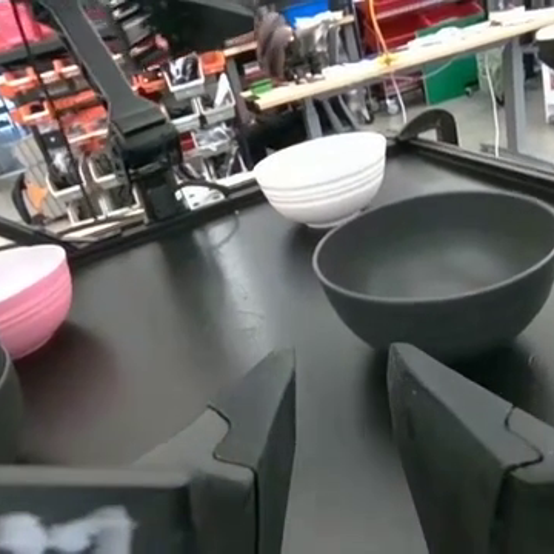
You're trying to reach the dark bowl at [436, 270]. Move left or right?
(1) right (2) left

1

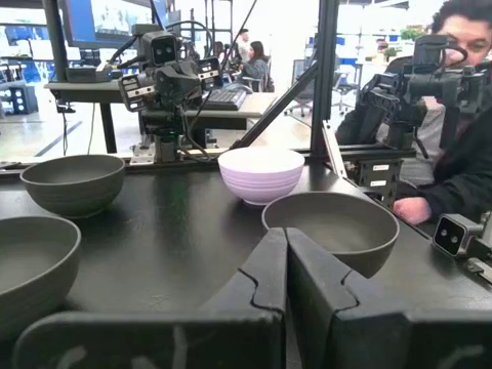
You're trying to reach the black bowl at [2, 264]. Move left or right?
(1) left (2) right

1

